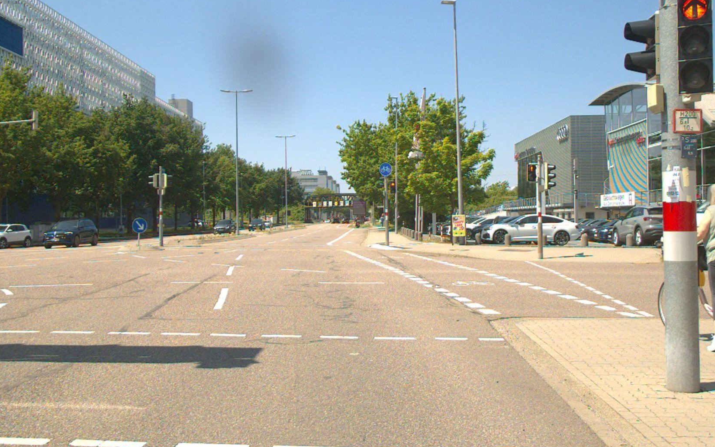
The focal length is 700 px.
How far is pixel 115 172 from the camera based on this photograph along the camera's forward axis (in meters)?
71.9

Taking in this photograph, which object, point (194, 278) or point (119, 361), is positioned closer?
point (119, 361)

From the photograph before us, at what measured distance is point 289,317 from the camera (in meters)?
10.1

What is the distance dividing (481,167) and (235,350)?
25845 mm

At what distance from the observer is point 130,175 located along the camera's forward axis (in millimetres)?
69286

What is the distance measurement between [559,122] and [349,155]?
24153 mm

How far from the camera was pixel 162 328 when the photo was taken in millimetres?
9121

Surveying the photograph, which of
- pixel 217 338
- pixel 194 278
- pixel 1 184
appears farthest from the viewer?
pixel 1 184

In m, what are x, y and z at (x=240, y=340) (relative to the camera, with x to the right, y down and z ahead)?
(-1.37, 1.31, 8.31)

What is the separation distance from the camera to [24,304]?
38.0ft

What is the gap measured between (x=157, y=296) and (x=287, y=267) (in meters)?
6.72

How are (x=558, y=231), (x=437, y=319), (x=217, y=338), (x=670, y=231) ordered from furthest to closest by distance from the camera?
(x=558, y=231)
(x=437, y=319)
(x=217, y=338)
(x=670, y=231)

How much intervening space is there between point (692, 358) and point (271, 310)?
19.7ft

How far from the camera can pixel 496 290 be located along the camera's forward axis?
13.3m

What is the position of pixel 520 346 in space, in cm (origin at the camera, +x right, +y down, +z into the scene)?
(186, 134, 792)

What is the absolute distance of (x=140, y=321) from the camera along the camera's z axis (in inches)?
377

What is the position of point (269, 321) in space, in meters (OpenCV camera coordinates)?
(-1.20, 1.28, 9.65)

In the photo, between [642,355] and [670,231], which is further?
[642,355]

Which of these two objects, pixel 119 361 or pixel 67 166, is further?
pixel 67 166

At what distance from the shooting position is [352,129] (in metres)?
67.2

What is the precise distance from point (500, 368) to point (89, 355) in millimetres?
4280

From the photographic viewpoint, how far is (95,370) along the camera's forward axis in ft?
22.2

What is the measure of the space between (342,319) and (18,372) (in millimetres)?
4343
